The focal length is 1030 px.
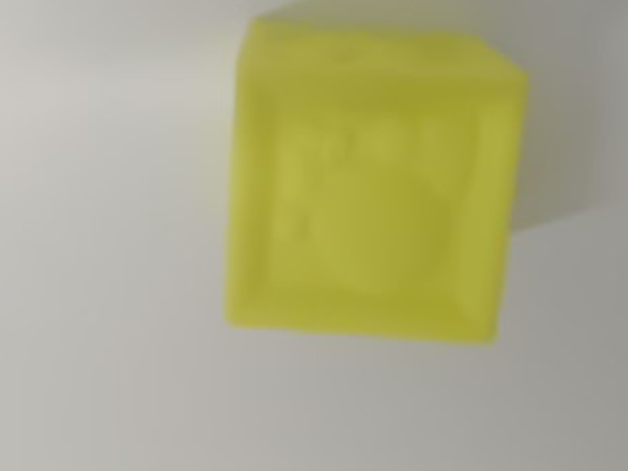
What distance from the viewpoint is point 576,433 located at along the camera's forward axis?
274 mm

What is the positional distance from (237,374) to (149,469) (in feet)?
0.119

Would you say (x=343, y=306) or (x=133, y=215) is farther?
(x=133, y=215)

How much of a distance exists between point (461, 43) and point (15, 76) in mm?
103

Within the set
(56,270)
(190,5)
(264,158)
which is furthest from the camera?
(56,270)

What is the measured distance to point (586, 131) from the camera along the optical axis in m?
0.247

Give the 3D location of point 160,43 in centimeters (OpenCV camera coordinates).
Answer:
(-3.6, -4.5, 23.8)

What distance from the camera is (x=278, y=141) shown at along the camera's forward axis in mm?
193

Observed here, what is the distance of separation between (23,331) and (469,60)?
0.431 feet

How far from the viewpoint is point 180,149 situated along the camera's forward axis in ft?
0.807

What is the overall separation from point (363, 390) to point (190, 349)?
0.046m

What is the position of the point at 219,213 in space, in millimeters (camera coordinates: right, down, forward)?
(-23, -5, 251)

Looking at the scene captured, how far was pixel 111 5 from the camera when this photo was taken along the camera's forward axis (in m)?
0.234

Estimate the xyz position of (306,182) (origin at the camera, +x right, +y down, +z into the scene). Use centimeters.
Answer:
(-0.1, -1.0, 19.6)

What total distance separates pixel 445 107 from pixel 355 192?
0.023 metres

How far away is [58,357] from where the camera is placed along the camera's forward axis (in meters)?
0.263

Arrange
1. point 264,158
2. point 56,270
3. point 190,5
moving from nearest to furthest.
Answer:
point 264,158 < point 190,5 < point 56,270

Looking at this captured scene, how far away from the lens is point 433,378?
0.268 meters

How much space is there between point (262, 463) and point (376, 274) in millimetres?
92

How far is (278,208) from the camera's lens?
19.8 centimetres

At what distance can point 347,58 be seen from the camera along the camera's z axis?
204mm

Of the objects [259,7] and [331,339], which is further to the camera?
[331,339]
